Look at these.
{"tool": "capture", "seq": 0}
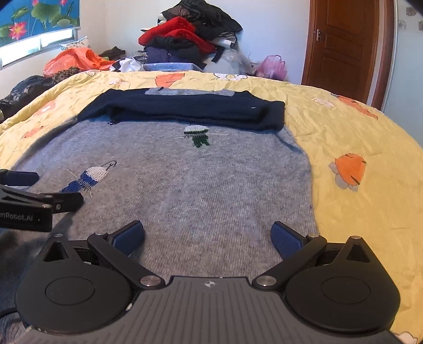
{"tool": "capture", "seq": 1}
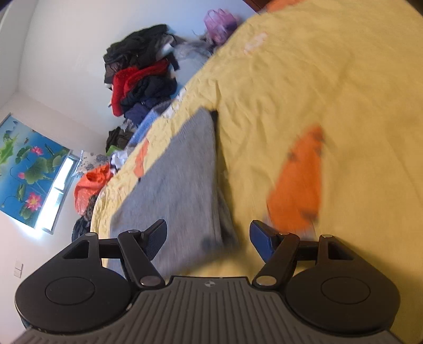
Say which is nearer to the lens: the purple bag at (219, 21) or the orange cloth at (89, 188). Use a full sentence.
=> Comparing how far the purple bag at (219, 21) and the orange cloth at (89, 188) are from the camera, the nearer is the orange cloth.
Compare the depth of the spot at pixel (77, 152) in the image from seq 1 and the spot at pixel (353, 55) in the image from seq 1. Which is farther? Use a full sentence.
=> Measured from the camera, the farther of the spot at pixel (77, 152) in the image from seq 1 and the spot at pixel (353, 55) in the image from seq 1 is the spot at pixel (77, 152) in the image from seq 1.
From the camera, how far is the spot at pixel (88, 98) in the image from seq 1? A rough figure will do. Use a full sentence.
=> The distance from the camera to the spot at pixel (88, 98) in the image from seq 1 is 221 cm.
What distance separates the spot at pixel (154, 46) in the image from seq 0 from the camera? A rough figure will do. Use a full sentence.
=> Looking through the camera, the spot at pixel (154, 46) in the image from seq 0 is about 137 cm away.
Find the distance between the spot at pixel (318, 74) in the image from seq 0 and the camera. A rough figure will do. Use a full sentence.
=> The camera is separated from the spot at pixel (318, 74) in the image from seq 0 by 172 cm.
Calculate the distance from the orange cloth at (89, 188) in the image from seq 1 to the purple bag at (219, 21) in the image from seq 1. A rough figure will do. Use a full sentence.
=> The estimated distance from the purple bag at (219, 21) in the image from seq 1 to the orange cloth at (89, 188) in the image from seq 1 is 169 cm.
